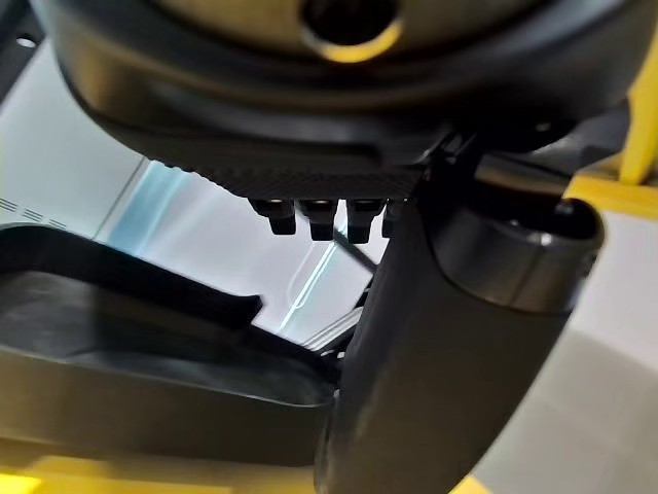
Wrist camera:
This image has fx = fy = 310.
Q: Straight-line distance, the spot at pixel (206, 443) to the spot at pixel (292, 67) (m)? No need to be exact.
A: 0.12 meters
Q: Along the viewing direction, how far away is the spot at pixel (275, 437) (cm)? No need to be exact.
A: 12 centimeters
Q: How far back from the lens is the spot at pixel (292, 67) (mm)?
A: 45 millimeters
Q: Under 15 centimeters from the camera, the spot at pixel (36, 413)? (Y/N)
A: Y
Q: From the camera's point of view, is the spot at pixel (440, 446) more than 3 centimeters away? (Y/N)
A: Y
